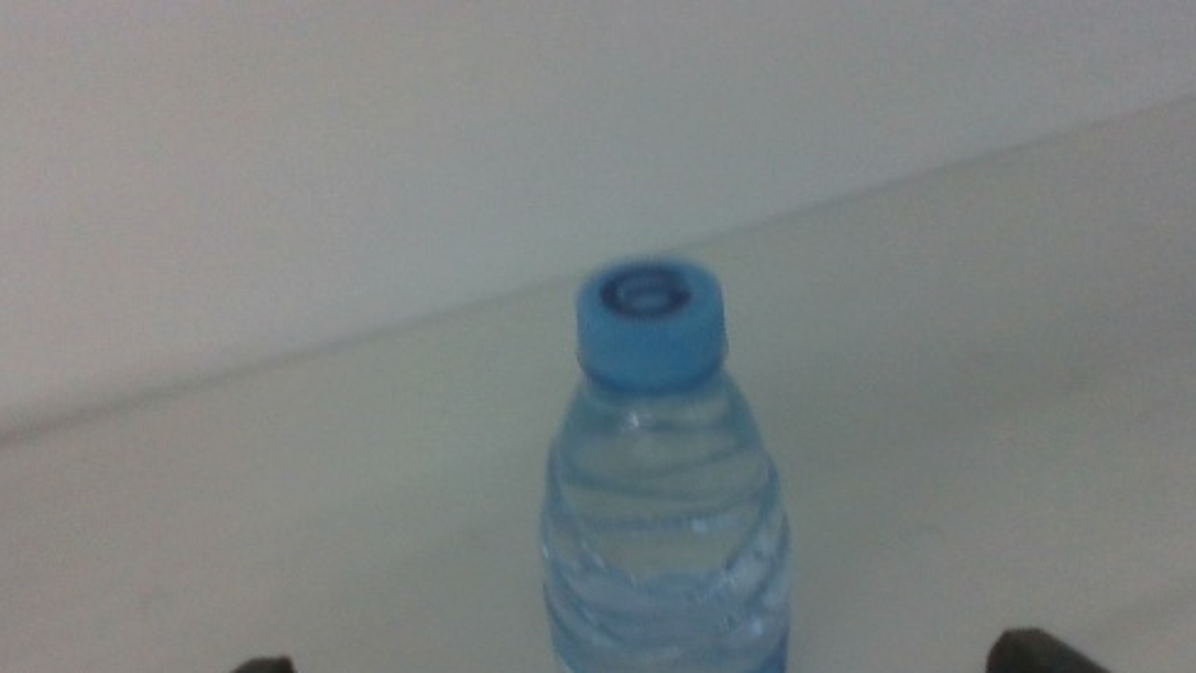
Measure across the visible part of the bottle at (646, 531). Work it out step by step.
Physical size ≈ 6.2 cm
Endpoints: (541, 531), (786, 531)
Size in the image = 786 − 541 = 245 px
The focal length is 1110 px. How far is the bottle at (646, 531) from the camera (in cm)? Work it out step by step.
Distance = focal length × physical size ÷ size in the image = 1110 × 6.2 ÷ 245 = 28.1 cm
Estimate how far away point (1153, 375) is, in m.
0.468
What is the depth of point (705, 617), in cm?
27.2
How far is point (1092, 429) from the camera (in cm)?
44.3
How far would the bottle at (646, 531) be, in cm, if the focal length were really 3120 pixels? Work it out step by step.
Distance = focal length × physical size ÷ size in the image = 3120 × 6.2 ÷ 245 = 79.0 cm
